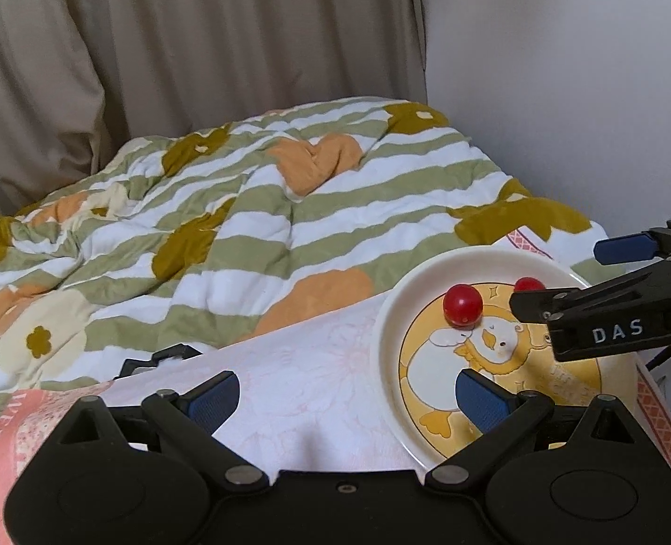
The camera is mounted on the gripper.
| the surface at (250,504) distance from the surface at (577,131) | 33.5 inches |
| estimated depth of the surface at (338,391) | 9.3 inches |
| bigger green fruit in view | no |
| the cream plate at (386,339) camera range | 9.1 inches |
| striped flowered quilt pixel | (254,212) |
